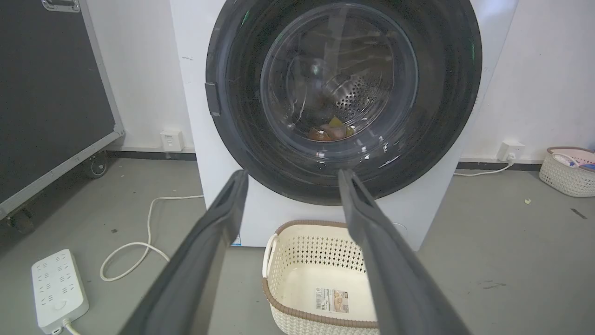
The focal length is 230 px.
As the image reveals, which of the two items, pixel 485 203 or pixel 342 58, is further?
pixel 485 203

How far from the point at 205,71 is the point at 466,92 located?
1.559ft

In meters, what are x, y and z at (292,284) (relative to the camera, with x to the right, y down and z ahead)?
(-0.011, 0.326, 0.606)

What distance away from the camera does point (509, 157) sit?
3.566 feet

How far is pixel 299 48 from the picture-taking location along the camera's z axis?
0.437 metres

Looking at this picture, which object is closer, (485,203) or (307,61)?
(307,61)

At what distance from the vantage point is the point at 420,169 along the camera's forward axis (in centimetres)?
47.7

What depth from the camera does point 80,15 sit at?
31.86 inches

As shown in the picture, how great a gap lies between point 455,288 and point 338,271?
32.3 cm

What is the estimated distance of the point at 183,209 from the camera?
2.798 feet

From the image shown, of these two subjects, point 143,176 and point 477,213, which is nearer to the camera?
point 477,213

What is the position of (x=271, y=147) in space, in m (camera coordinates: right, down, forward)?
(-0.055, -0.032, 0.497)

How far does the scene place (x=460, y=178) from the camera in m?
1.078

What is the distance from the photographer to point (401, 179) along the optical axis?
493mm

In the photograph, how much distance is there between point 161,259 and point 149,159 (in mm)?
709

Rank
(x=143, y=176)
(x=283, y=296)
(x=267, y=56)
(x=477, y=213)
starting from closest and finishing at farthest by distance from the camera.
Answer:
(x=267, y=56) → (x=283, y=296) → (x=477, y=213) → (x=143, y=176)

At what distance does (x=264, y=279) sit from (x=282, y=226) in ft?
0.485

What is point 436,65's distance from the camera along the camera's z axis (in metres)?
0.398

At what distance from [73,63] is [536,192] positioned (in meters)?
2.005

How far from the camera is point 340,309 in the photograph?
0.550m

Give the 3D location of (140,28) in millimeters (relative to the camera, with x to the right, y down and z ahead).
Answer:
(-632, -543, 887)

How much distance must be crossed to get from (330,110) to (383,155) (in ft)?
0.501

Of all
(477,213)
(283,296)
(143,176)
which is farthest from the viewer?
(143,176)
